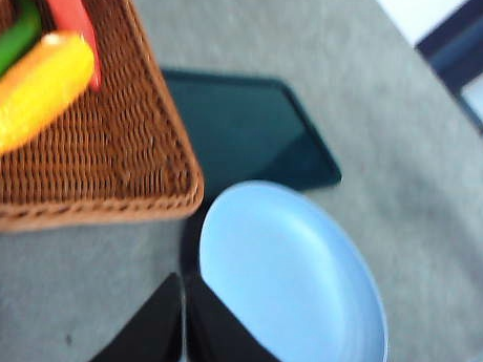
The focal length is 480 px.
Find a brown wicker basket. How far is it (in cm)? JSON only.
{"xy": [117, 160], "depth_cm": 39.4}
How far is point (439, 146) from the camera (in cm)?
80.1
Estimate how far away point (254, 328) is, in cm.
38.4
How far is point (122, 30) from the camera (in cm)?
43.1
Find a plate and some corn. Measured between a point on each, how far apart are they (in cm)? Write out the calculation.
Plate: at (285, 269), depth ≈ 44.1 cm
Corn: at (44, 83), depth ≈ 33.9 cm
Difference across the image ≈ 24.6 cm
Depth difference = 44.1 - 33.9 = 10.2 cm
Straight-line distance = sqrt(difference across the image^2 + depth difference^2) = sqrt(24.6^2 + 10.2^2) = 26.6 cm
